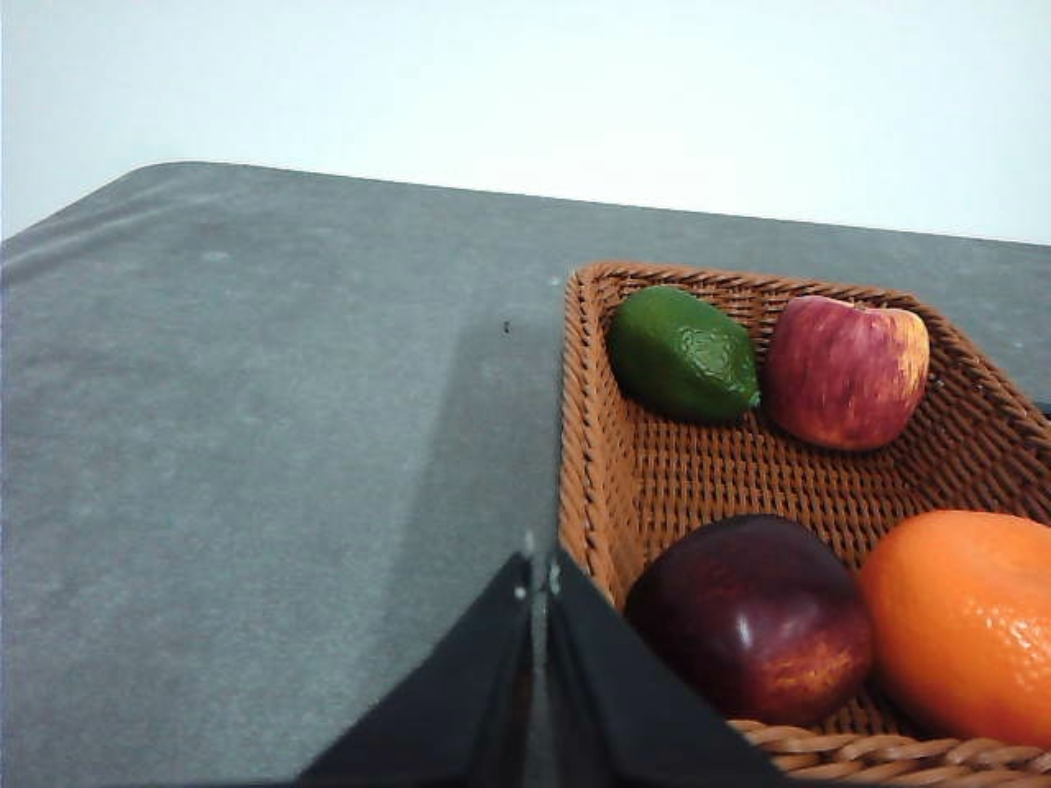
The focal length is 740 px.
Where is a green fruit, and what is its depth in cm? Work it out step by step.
Position in the image: (680, 357)
Opposite edges: (612, 322), (759, 395)
Apparent size = √((759 − 612)² + (395 − 322)²) = 164 px
True size ≈ 8.0 cm
Distance = focal length × true size ÷ apparent size = 740 × 8.0 ÷ 164 = 36.1 cm
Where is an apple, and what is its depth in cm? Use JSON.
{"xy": [749, 608], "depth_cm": 19.7}
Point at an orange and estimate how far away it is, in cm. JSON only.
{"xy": [958, 581], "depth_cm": 21.4}
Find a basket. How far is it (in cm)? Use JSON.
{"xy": [647, 476], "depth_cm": 33.3}
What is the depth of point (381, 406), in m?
0.384
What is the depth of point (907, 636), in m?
0.214
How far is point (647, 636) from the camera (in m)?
0.213
